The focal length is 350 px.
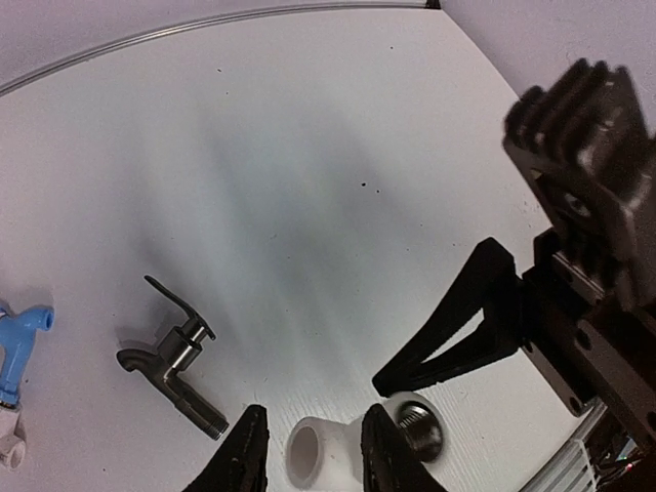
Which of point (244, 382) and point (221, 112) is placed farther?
point (221, 112)

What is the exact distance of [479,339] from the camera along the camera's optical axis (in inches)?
5.94

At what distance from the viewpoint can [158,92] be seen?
357mm

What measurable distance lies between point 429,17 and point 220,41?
39.6cm

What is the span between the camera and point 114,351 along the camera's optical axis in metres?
0.256

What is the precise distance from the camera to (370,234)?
348mm

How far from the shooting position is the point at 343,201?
354 mm

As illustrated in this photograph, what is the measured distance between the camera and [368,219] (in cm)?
35.3

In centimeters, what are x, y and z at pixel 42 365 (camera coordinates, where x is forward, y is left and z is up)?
(23.2, 25.0, -11.3)

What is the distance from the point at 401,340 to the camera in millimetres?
315

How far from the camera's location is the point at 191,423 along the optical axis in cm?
25.0

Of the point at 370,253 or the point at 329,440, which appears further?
the point at 370,253

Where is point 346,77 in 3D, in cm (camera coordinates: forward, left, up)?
(42.4, -3.6, 21.3)

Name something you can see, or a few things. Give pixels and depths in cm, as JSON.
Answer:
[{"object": "grey metal faucet", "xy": [172, 354], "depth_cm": 24.3}]

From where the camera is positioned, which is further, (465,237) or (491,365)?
(465,237)

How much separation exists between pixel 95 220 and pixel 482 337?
333mm

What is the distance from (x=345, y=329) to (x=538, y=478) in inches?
11.84

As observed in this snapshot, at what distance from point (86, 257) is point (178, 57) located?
27.4 cm
